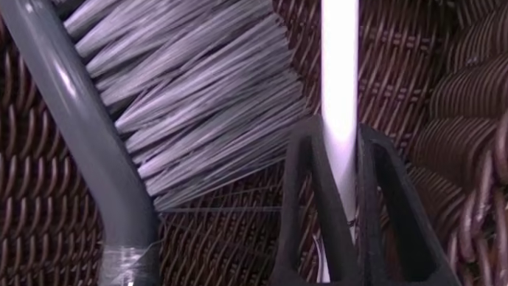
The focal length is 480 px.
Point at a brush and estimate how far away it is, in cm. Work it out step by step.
Location: (147, 30)
Endpoints: (68, 147), (296, 76)
Apparent size = √((296 − 68)² + (147 − 76)²) = 239 px
Physical size ≈ 6.8 cm
Distance from the camera = focal length × physical size / apparent size = 480 × 6.8 / 239 = 13.7 cm
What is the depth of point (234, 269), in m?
0.25
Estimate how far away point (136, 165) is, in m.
0.14
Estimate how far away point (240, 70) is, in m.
0.14
